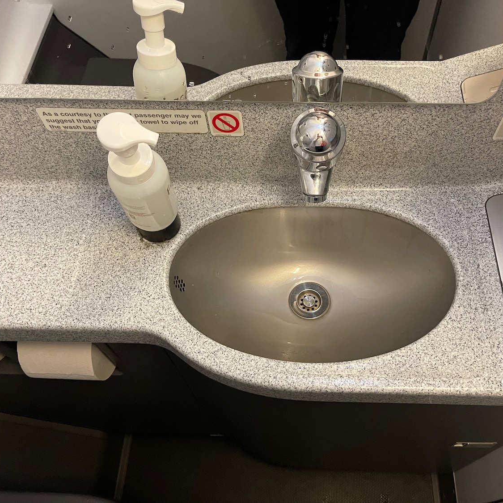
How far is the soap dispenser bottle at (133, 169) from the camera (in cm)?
56.1
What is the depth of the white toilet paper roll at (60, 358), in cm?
65.1
